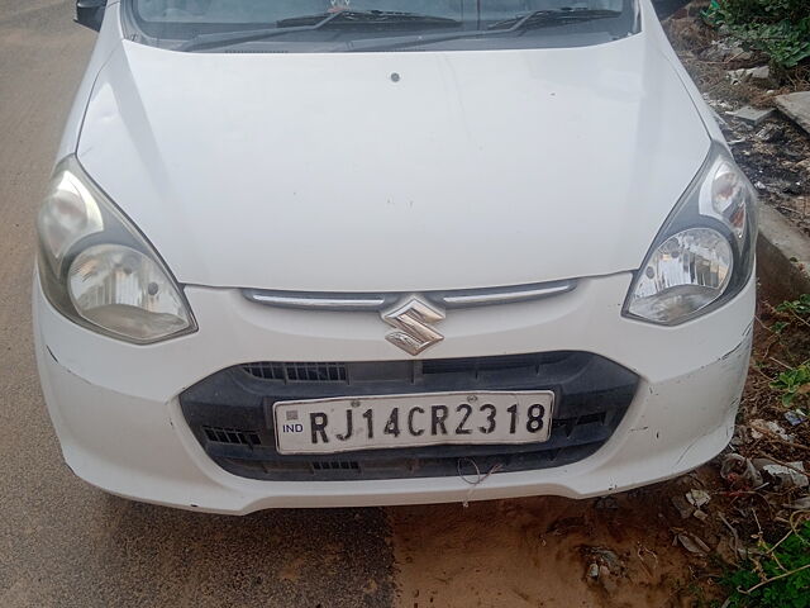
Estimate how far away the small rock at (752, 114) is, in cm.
435.2
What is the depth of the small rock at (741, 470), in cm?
246.5
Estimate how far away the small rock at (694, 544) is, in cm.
227.7
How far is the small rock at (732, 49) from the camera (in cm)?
530.5
